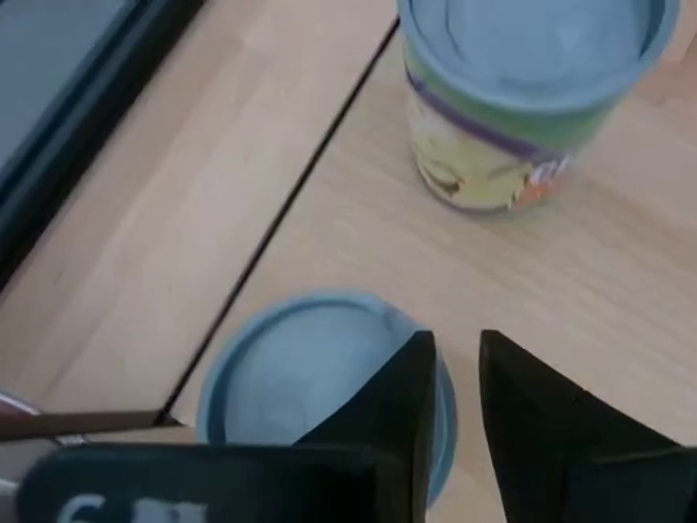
Input: What translation of the gripper, in its own frame, lands the fingertips on the can at (x=504, y=118)? Roughly is fine.
Output: Right 1 centimetre, up 5 centimetres, forward 1 centimetre.
